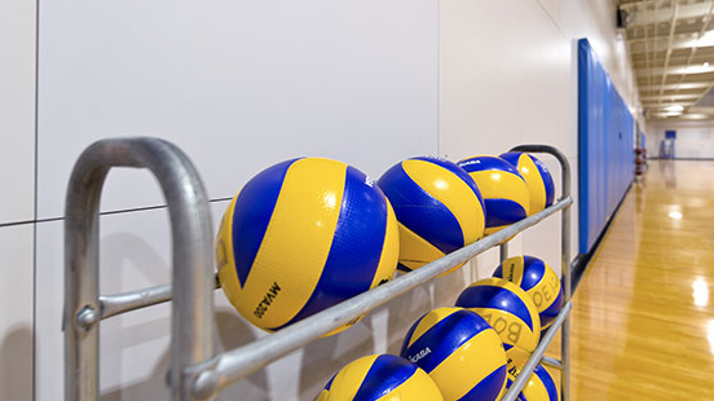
What's the distance to the blue and yellow volleyball located at [304, 241] from the camera position?
A: 62.9 cm
B: 14.0 cm
C: 29.7 cm
=> A: 62.9 cm
How far away from the viewer does point [173, 123] sit?
A: 49.7 cm
B: 76.7 cm
C: 182.9 cm
D: 118.5 cm
=> B: 76.7 cm
depth of point [261, 43]
A: 28.0 cm
B: 50.0 cm
C: 89.1 cm
D: 158.9 cm
=> C: 89.1 cm
Could you tell me how far apart point [1, 379] and the blue and yellow volleyball located at [304, 241] really are?
A: 59.6 cm
B: 34.7 cm
C: 20.3 cm
=> B: 34.7 cm
Distance of point [1, 379] from the lens?
A: 60.0 cm
B: 100.9 cm
=> A: 60.0 cm
How much is the distance from point [14, 166] to point [261, 43]?
A: 3.9 cm
B: 40.4 cm
C: 8.5 cm
D: 18.5 cm
=> B: 40.4 cm
Tell me the distance between the camera and point [14, 166].
A: 120.7 cm
B: 60.9 cm
=> B: 60.9 cm
